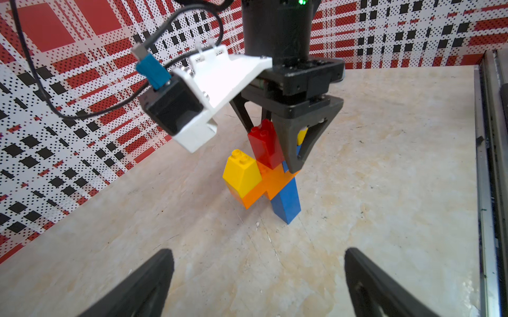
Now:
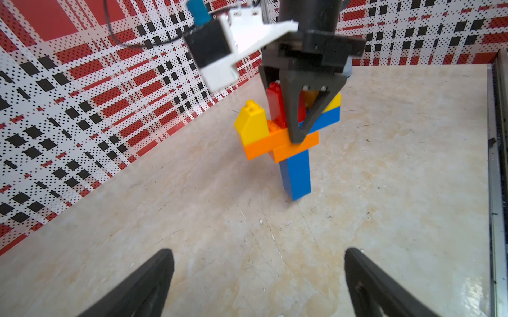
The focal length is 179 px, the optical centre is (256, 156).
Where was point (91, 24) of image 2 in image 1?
[88, 34]
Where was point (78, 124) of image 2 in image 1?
[75, 132]
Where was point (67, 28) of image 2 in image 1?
[64, 39]
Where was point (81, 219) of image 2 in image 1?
[78, 228]
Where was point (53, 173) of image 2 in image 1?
[50, 181]
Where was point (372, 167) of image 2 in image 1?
[365, 167]
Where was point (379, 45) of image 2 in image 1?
[371, 49]
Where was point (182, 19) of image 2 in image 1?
[178, 27]
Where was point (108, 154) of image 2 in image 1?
[105, 162]
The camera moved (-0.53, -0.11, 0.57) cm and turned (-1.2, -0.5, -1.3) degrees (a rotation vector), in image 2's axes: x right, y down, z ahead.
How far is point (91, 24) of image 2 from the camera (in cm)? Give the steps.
Same point in image 1: (88, 34)
Lens distortion: small, but non-square pixels can throw off triangulation
Estimated depth ≈ 42.8 cm
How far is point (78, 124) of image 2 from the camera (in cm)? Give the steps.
Same point in image 1: (75, 132)
Lens distortion: small
Without the rotation = (75, 132) rotated by (1.2, 0.5, 1.3) degrees = (78, 124)
Disparity in x = 78 − 78 = 0 px, too small to triangulate
Estimated depth ≈ 45.6 cm
